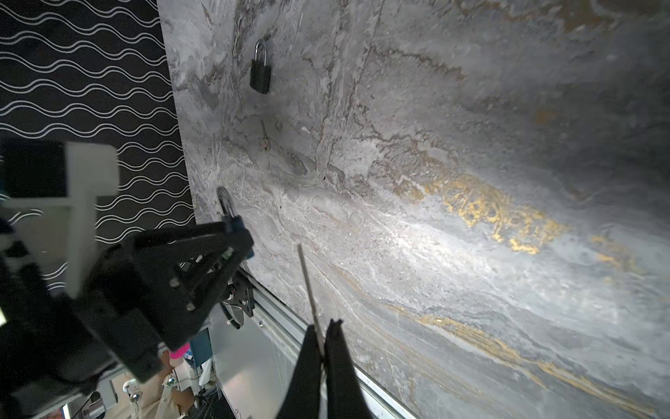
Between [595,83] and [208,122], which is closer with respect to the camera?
[595,83]

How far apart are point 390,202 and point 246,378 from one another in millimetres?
611

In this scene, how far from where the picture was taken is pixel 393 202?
18.9 cm

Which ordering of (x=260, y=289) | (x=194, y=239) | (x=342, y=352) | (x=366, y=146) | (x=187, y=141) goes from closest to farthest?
1. (x=342, y=352)
2. (x=194, y=239)
3. (x=366, y=146)
4. (x=260, y=289)
5. (x=187, y=141)

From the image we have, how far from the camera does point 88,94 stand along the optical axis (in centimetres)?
53.7

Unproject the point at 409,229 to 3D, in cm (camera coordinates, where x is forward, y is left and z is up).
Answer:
(18.3, -6.8, -1.9)

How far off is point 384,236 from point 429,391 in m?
0.129

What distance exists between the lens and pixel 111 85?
22.12 inches

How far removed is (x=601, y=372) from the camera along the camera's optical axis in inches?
4.71

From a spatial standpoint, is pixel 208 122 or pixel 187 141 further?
pixel 187 141

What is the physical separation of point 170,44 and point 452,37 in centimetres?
61.9

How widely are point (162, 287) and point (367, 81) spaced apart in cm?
20.1

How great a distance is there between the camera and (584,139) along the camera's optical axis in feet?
0.356

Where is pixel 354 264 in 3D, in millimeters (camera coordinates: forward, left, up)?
(237, -31, -58)

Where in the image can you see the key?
(308, 284)

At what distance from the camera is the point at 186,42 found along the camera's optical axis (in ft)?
1.480

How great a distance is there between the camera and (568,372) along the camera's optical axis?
0.129 m

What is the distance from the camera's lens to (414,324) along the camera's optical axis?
19.7cm
